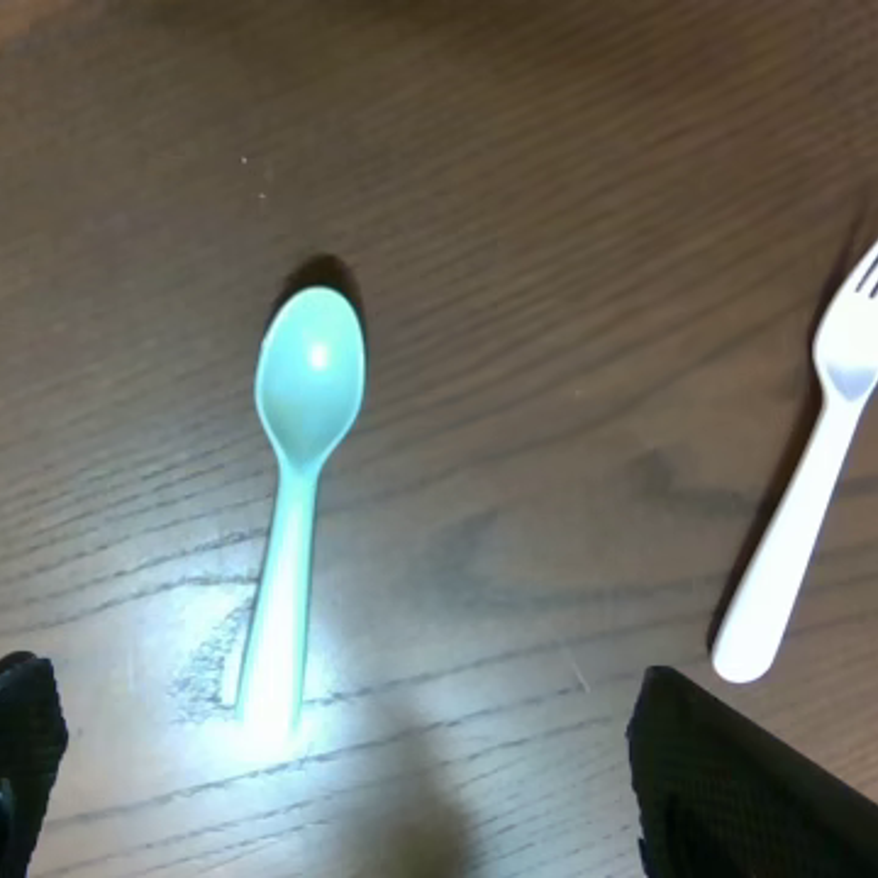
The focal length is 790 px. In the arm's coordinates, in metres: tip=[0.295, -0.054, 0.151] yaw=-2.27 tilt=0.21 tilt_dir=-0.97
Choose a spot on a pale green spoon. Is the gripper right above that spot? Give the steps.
Pale green spoon: pixel (310, 349)
Spot straight below the gripper: (308, 440)
Gap right in the image ≈ 0.001 m
Gap up in the image ≈ 0.028 m
Image right, in the arm's axes = (cos(yaw), sin(yaw)) = (cos(-2.27), sin(-2.27)) = (-0.644, -0.765)
Image up, in the arm's axes = (-sin(yaw), cos(yaw)) = (0.765, -0.644)
Move = gap right · image right + gap up · image up = 0.001 · (-0.644, -0.765) + 0.028 · (0.765, -0.644) = (0.021, -0.019) m
Target = tip + move = (0.295, -0.054) + (0.021, -0.019) = (0.316, -0.073) m
Length of the move = √(0.021² + (-0.019)²) = 0.028 m
Lined up (within 0.02 m)? 0.028 ≥ 0.02, so no
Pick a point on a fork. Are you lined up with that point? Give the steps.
Fork: pixel (864, 318)
Spot straight below the gripper: (308, 440)
Gap right in the image ≈ 0.173 m
Gap up in the image ≈ 0.037 m
Image right, in the arm's axes = (cos(yaw), sin(yaw)) = (cos(-2.27), sin(-2.27)) = (-0.644, -0.765)
Image up, in the arm's axes = (-sin(yaw), cos(yaw)) = (0.765, -0.644)
Move = gap right · image right + gap up · image up = 0.173 · (-0.644, -0.765) + 0.037 · (0.765, -0.644) = (-0.083, -0.156) m
Target = tip + move = (0.295, -0.054) + (-0.083, -0.156) = (0.212, -0.210) m
Length of the move = √((-0.083)² + (-0.156)²) = 0.177 m
Lined up (within 0.02 m)? 0.177 ≥ 0.02, so no
